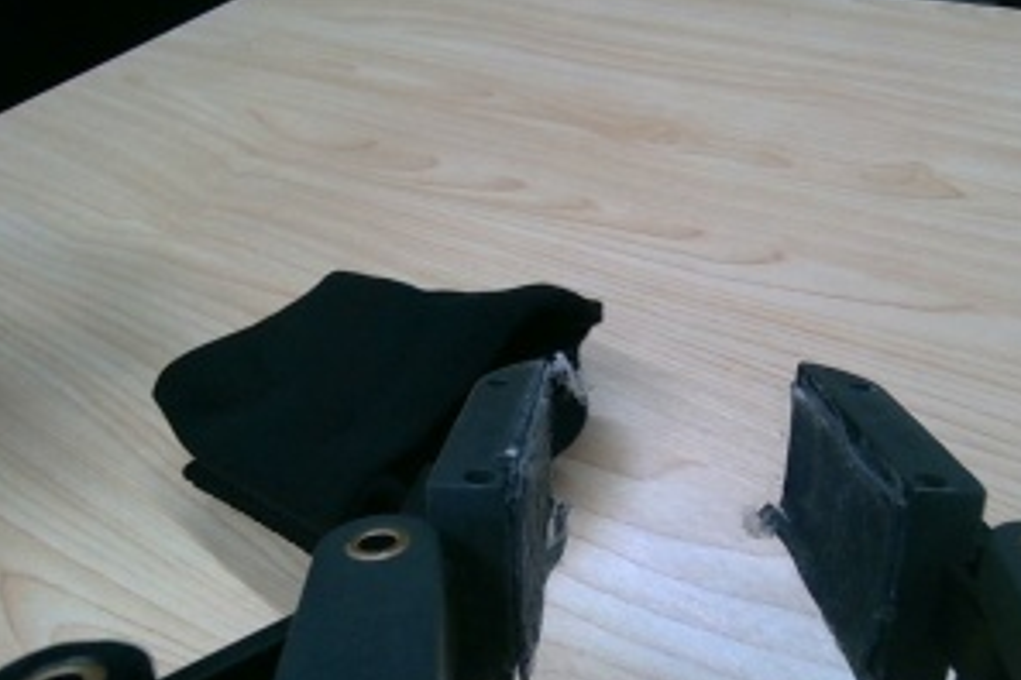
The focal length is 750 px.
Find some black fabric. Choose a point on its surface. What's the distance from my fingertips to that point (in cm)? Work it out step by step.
Where the fingertips would meet: at (669, 455), depth ≈ 11.2 cm
Black fabric: at (311, 406), depth ≈ 18.9 cm
Ahead = object depth − fingertip depth = 18.9 − 11.2 = 7.7 cm
Right of the fingertips ≈ -8.5 cm
Down from the fingertips ≈ -0.7 cm
Distance = √(ahead² + right² + down²) = √(7.7² + (-8.5)² + (-0.7)²) = 11.5 cm
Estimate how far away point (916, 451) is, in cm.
8.1
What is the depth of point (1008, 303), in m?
0.238
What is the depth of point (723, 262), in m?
0.267
